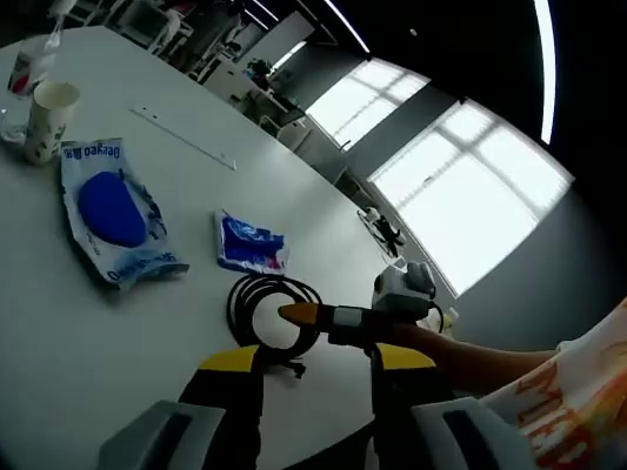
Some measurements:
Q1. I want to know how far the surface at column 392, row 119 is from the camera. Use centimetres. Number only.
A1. 308.1

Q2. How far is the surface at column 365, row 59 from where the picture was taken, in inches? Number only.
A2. 158.1

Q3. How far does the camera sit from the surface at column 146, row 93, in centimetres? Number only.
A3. 43.1

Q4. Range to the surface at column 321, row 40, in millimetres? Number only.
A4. 4981

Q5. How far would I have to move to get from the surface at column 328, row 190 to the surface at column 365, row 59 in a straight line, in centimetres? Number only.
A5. 441.5

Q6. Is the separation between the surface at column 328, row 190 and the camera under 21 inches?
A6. No.

